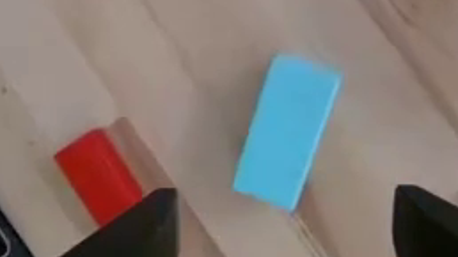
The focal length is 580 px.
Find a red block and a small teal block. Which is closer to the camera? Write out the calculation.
Red block: pixel (91, 162), depth: about 28.5 cm
Small teal block: pixel (300, 89), depth: about 24.1 cm
Comparison: 24.1 < 28.5
Closer to the camera: small teal block
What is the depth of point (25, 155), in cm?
31.1
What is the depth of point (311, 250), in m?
0.284
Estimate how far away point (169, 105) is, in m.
0.288
